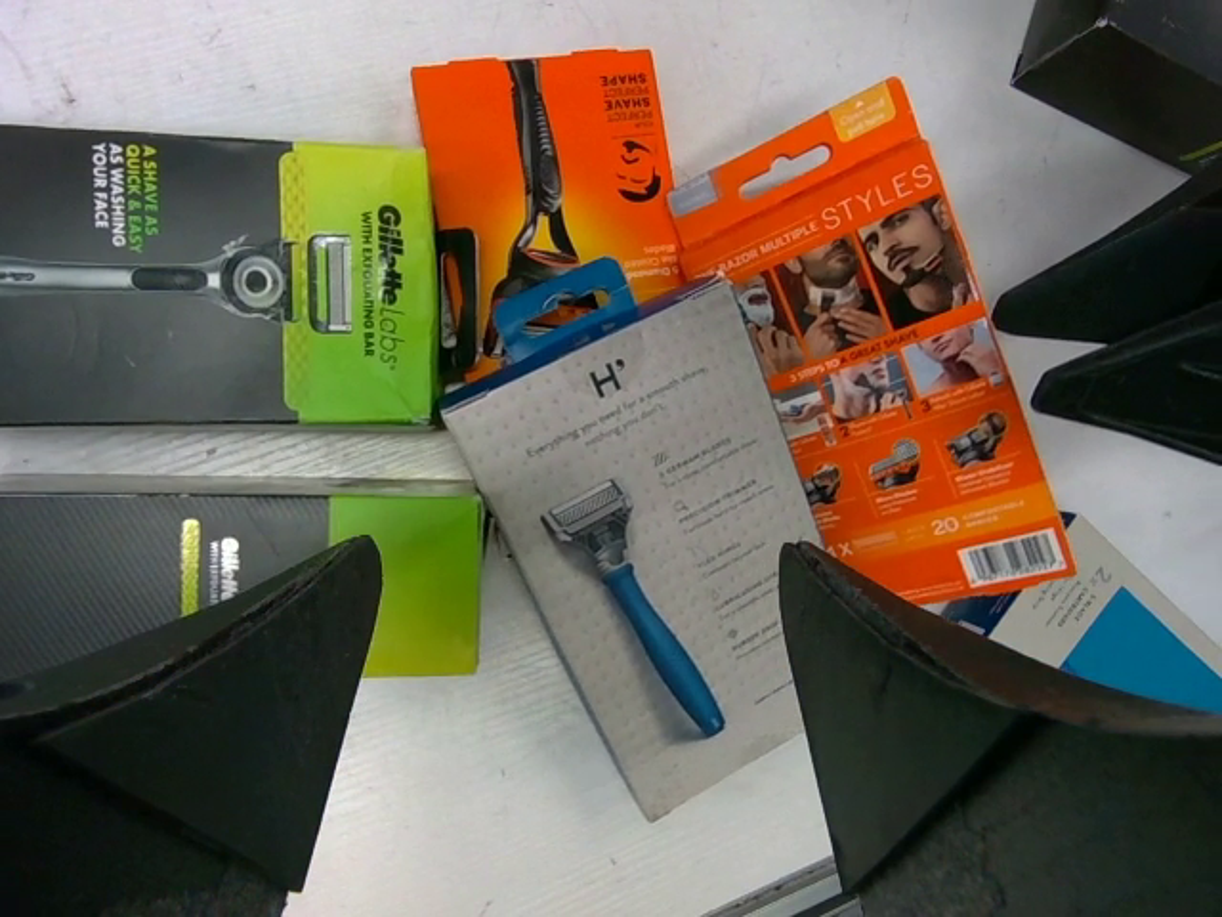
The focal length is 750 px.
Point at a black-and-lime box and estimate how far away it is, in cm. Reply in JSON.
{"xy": [193, 277], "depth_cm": 24.8}
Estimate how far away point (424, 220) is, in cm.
26.4
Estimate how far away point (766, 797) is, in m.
0.351
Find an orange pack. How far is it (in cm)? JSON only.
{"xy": [842, 253], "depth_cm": 27.5}
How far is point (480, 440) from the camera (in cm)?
25.7
